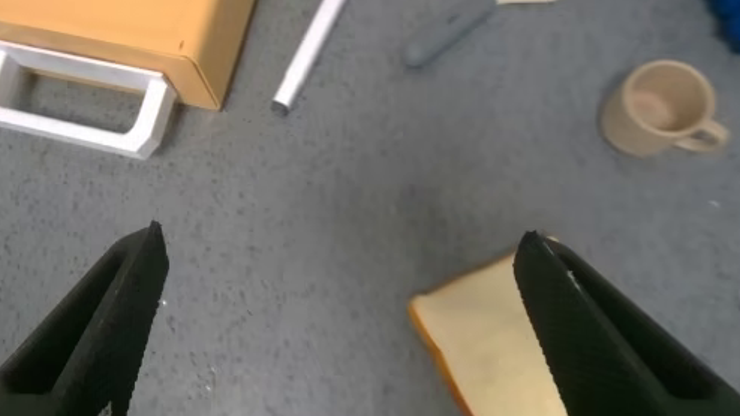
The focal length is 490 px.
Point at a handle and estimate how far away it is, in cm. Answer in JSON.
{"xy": [12, 57], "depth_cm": 36.7}
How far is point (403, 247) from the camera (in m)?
0.35
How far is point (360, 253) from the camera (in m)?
0.36
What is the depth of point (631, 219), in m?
0.34
